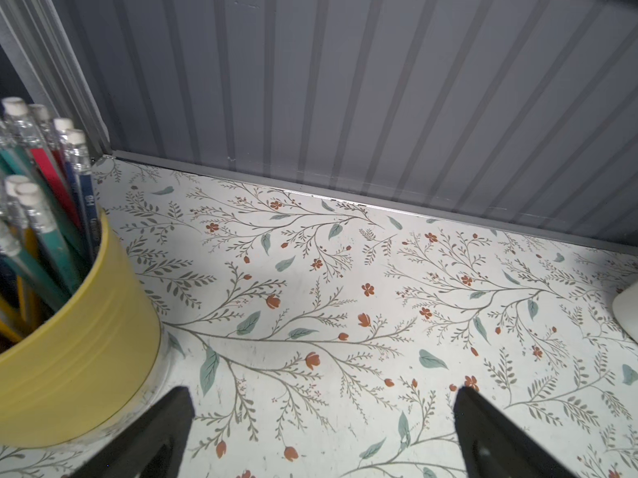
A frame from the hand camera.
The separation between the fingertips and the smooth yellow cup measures 0.14 m.
